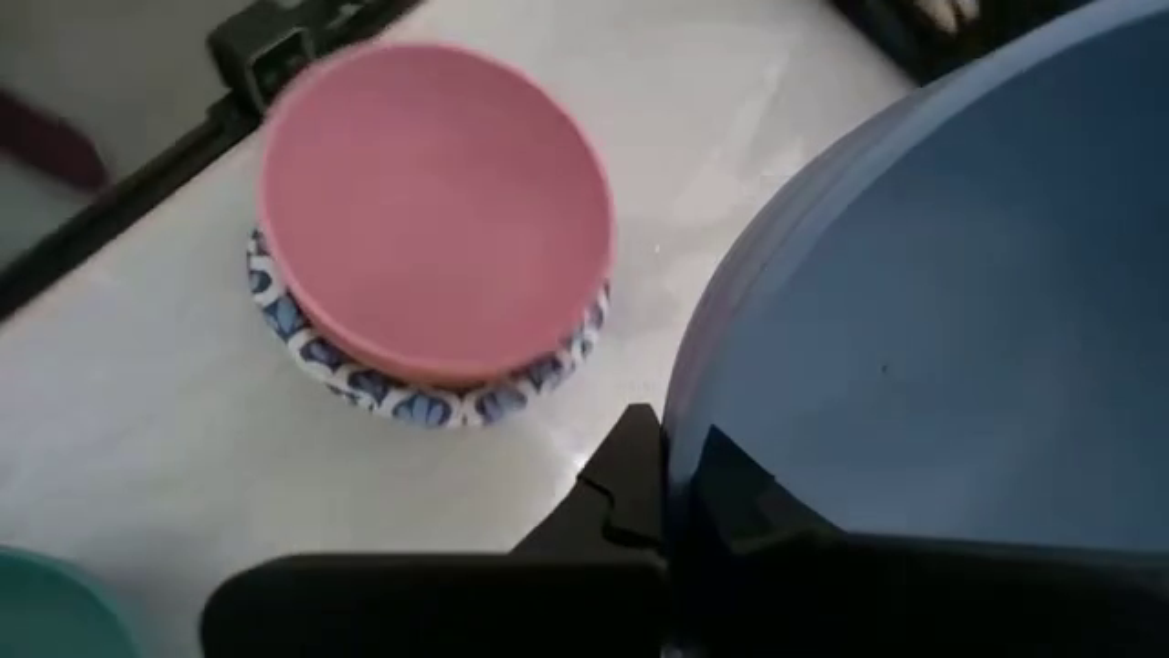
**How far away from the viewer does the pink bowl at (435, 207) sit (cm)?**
It's about 26.8 cm away.

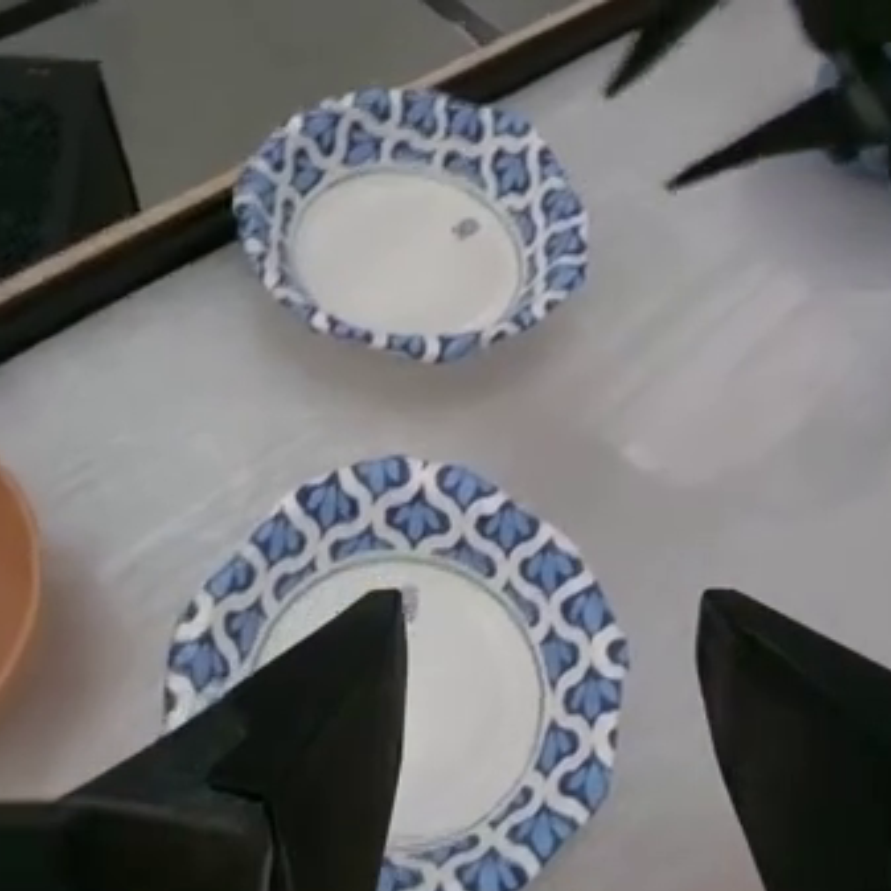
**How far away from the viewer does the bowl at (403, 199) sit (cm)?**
It's about 52.0 cm away.

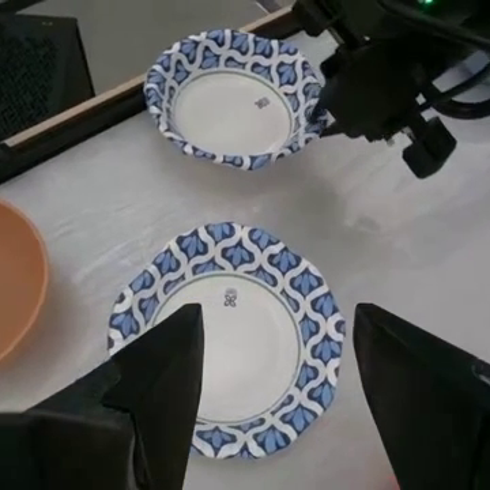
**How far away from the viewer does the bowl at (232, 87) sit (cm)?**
It's about 51.5 cm away.

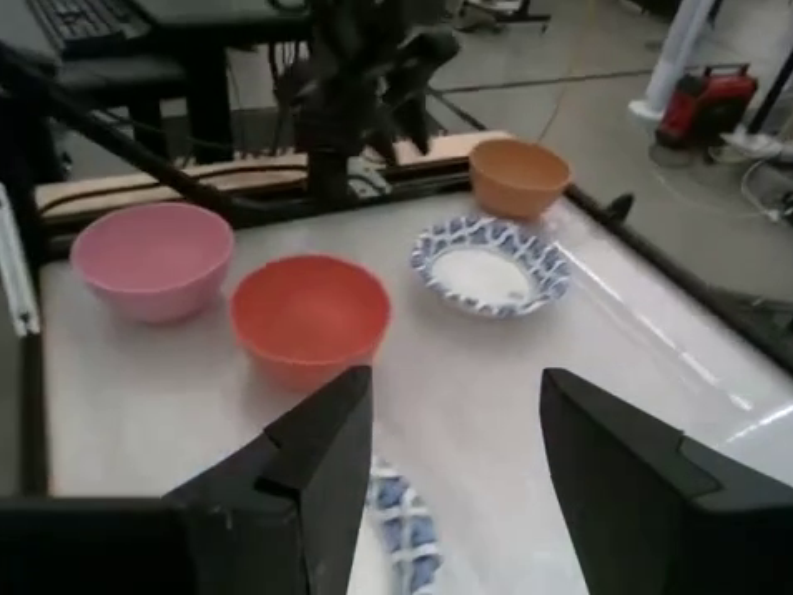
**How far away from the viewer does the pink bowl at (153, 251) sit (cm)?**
It's about 56.9 cm away.

